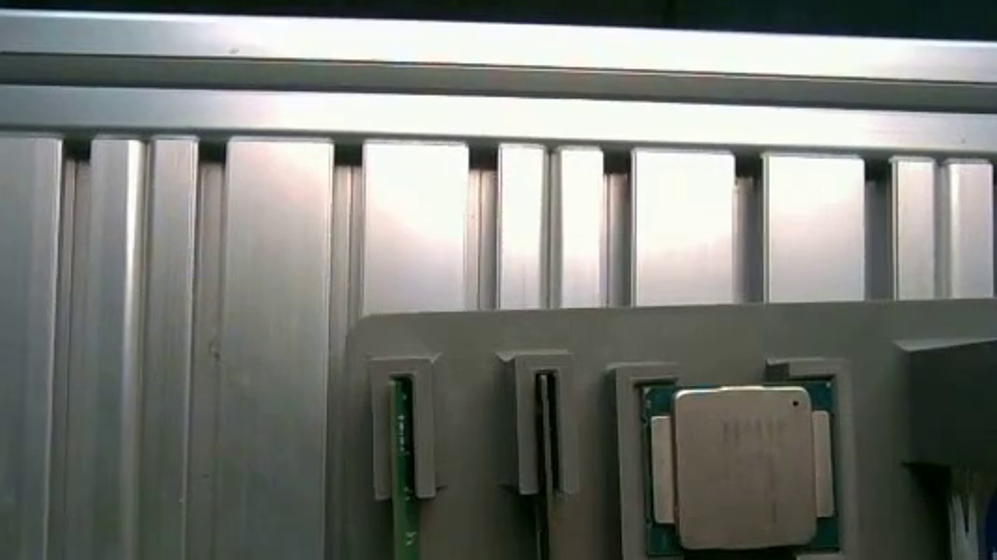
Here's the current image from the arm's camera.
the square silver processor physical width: 0.04 m
